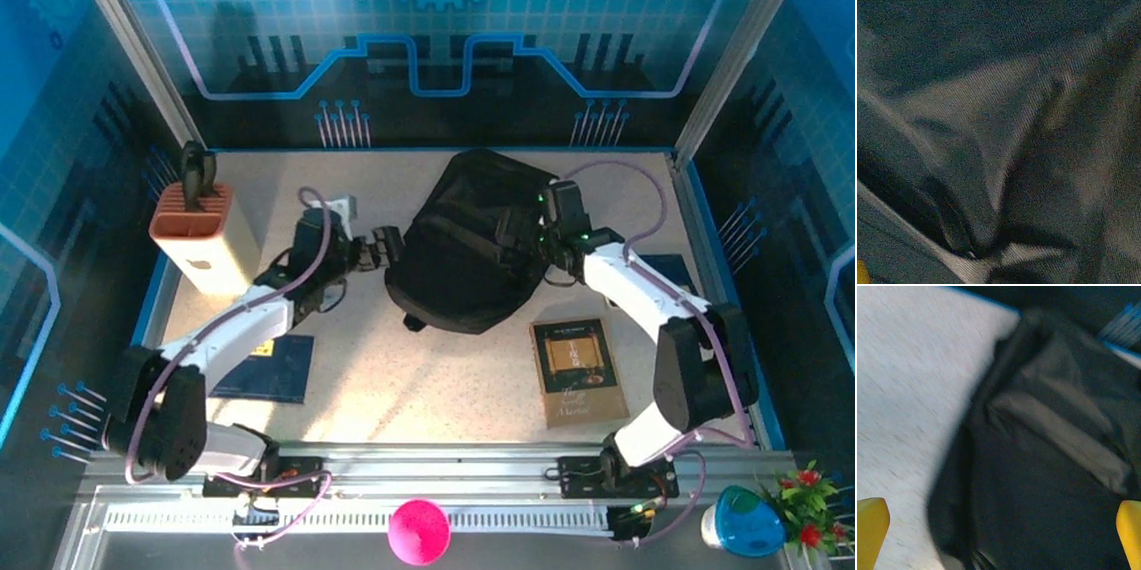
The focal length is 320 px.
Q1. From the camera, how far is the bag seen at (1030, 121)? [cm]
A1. roughly 15.6 cm

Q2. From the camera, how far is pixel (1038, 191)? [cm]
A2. roughly 16.9 cm

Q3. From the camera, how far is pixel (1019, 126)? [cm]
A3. roughly 15.8 cm

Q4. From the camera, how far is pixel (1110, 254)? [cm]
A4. roughly 15.4 cm

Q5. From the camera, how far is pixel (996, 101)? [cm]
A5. roughly 16.3 cm

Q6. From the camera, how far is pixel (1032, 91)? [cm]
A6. roughly 15.4 cm

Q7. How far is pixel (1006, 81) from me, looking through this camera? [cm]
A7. roughly 16.0 cm

